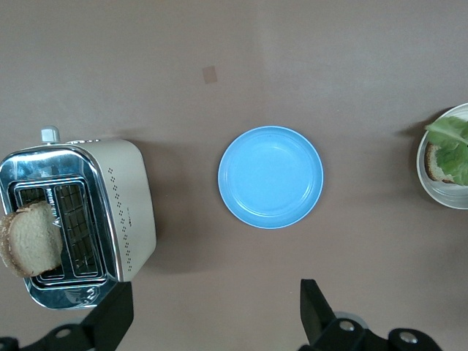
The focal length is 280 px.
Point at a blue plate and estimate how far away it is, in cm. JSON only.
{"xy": [270, 175], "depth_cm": 54.8}
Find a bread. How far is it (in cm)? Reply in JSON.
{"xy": [31, 245], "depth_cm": 38.8}
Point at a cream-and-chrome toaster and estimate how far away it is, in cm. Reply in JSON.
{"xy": [91, 180], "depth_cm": 38.8}
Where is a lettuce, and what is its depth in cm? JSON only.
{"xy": [447, 133], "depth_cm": 47.2}
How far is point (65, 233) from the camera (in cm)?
41.1
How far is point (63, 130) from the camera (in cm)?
55.9
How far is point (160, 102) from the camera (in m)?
0.541
